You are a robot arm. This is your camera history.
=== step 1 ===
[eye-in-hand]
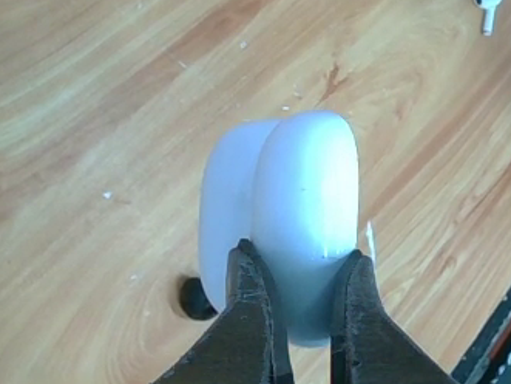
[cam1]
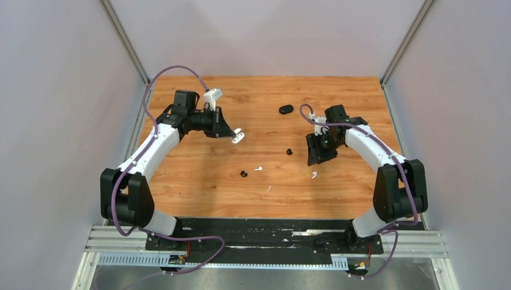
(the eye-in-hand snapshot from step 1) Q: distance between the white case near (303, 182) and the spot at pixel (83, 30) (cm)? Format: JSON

{"answer_cm": 19.9}

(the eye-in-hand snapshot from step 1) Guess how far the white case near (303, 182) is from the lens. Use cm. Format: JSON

{"answer_cm": 13.8}

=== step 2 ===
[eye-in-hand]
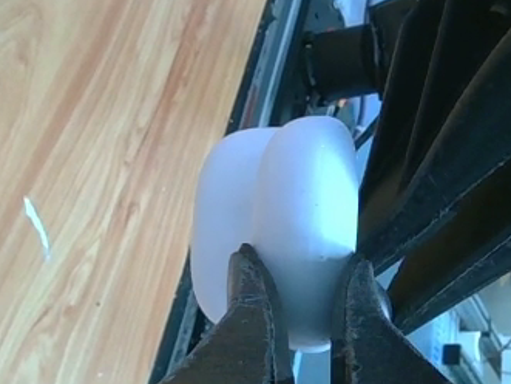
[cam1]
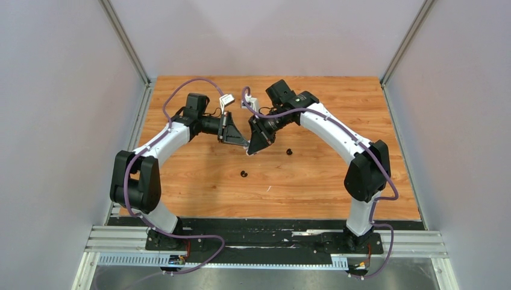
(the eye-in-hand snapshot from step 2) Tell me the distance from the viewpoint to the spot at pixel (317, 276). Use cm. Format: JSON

{"answer_cm": 13.0}

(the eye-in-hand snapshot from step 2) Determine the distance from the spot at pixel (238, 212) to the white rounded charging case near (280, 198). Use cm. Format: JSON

{"answer_cm": 1.8}

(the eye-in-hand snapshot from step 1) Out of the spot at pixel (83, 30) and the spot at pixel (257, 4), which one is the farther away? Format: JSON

{"answer": "spot at pixel (257, 4)"}

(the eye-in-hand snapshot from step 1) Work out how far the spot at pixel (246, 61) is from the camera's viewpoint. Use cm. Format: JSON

{"answer_cm": 34.8}

